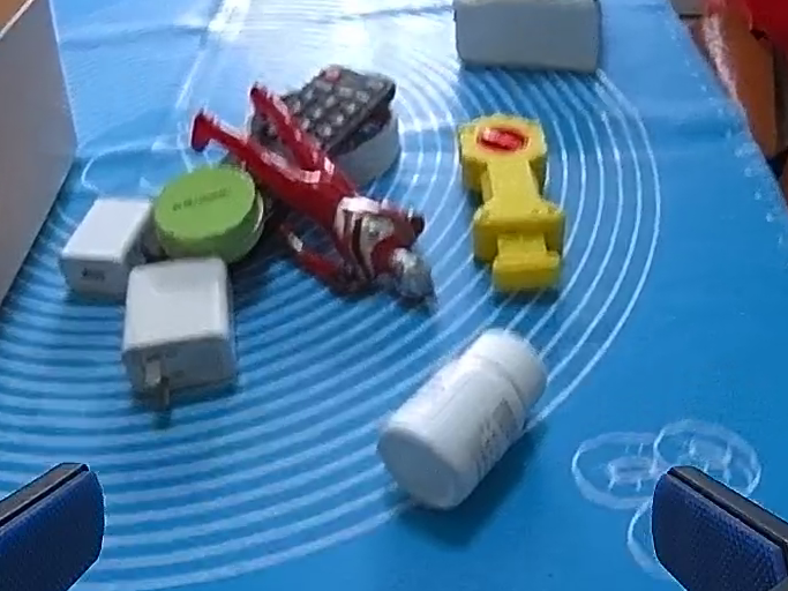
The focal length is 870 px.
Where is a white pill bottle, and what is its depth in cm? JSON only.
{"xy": [464, 433], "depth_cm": 27.5}
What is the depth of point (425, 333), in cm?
36.0
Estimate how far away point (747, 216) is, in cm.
40.6
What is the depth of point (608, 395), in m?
0.326
